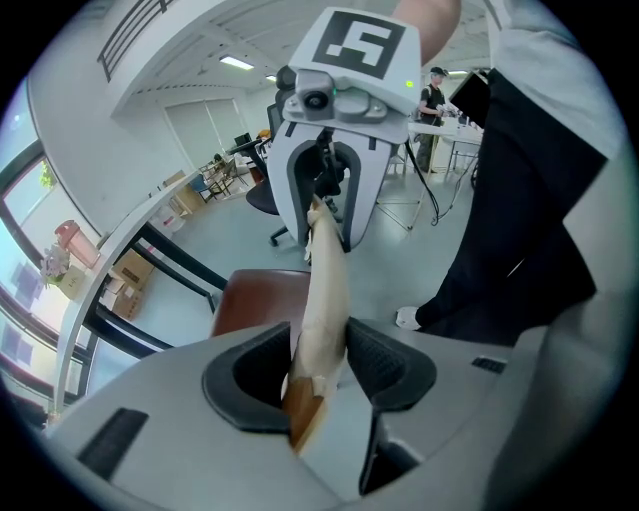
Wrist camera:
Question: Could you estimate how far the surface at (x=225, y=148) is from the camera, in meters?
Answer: 3.617m.

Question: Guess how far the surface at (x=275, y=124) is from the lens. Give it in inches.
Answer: 46.1in.

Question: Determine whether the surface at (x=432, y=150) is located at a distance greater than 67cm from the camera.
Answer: Yes.

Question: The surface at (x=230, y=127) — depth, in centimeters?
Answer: 355.4cm.

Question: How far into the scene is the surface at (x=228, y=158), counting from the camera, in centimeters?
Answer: 365.0cm.

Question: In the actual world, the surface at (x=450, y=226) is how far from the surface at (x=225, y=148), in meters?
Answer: 5.705m.

